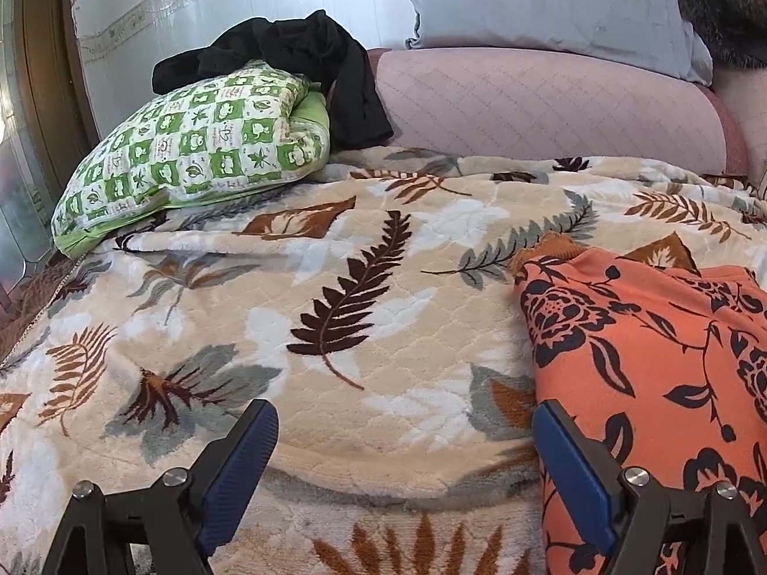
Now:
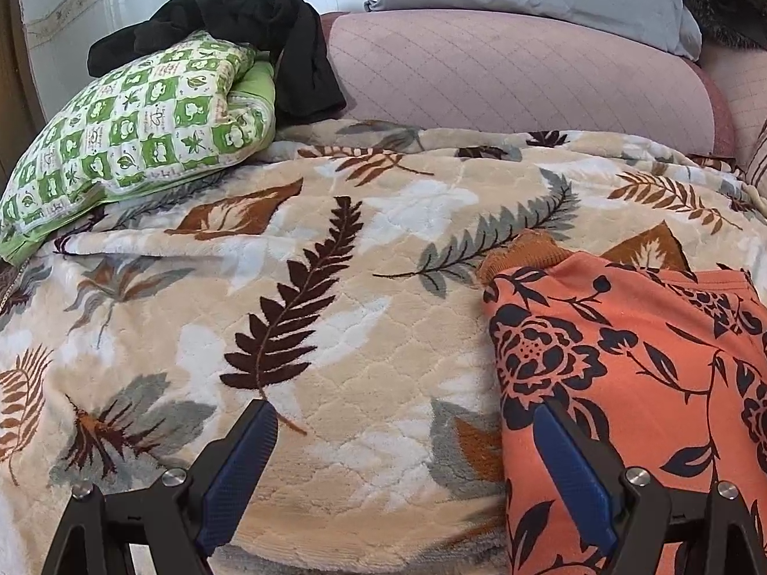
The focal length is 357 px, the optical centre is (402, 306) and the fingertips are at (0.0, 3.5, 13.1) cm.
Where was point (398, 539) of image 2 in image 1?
[441, 468]
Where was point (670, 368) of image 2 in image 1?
[670, 327]
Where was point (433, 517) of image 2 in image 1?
[471, 453]
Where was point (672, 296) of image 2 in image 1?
[675, 282]
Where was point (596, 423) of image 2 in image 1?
[609, 355]
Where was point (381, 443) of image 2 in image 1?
[427, 397]
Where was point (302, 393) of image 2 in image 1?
[361, 358]
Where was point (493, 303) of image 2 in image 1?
[523, 282]
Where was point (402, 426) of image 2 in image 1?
[446, 384]
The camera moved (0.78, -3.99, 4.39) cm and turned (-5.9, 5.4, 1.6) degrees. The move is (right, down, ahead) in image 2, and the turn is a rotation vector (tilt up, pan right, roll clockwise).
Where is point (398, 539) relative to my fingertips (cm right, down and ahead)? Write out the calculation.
Match in image 1: (441, 468)
Lens distortion: too large to triangulate
Depth by eye ≈ 13.8 cm
Right of the camera ≈ -0.2 cm
Down from the camera ≈ 10.6 cm
From the fingertips = (right, down, depth) - fingertips = (-0.2, 10.6, 13.8) - (0.0, 3.5, 13.1) = (-0.2, 7.1, 0.7) cm
Between the fingers? no
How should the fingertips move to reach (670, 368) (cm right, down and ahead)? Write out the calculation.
Match in image 1: (670, 327)
Lens distortion: too large to triangulate
Depth by eye ≈ 13.7 cm
Right of the camera ≈ 13.2 cm
Down from the camera ≈ 3.0 cm
From the fingertips = (right, down, depth) - fingertips = (13.2, 3.0, 13.7) - (0.0, 3.5, 13.1) = (13.2, -0.5, 0.6) cm
Between the fingers? no
